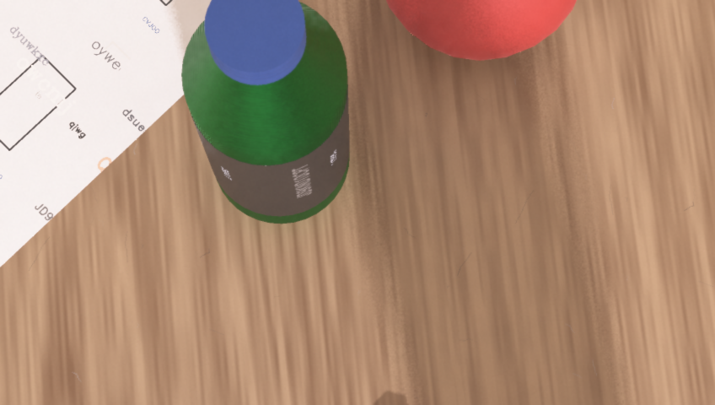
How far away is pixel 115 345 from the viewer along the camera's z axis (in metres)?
0.613

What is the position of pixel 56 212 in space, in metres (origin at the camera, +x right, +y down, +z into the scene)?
(-0.119, 0.004, 0.624)

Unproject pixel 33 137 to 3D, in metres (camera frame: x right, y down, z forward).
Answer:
(-0.130, -0.026, 0.630)

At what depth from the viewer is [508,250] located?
62.0cm

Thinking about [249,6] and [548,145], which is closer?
[249,6]

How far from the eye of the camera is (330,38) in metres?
0.513

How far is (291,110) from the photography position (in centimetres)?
49.8

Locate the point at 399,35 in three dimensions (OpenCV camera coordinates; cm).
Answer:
(1.7, -6.8, 63.9)

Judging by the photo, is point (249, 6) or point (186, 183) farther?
point (186, 183)

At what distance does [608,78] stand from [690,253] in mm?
78

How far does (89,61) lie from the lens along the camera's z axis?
0.637m

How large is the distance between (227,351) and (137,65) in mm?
122

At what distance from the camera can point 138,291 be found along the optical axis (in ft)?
2.025

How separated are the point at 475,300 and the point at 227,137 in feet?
0.494

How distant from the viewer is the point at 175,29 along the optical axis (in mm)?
640

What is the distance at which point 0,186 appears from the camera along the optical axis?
0.626m

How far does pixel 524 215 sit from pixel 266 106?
0.541ft

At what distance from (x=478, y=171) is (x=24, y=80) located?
0.611 ft

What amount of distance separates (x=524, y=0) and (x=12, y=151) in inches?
8.37

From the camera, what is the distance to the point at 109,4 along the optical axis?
64.2 cm

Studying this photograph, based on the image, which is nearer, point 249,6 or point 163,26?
point 249,6
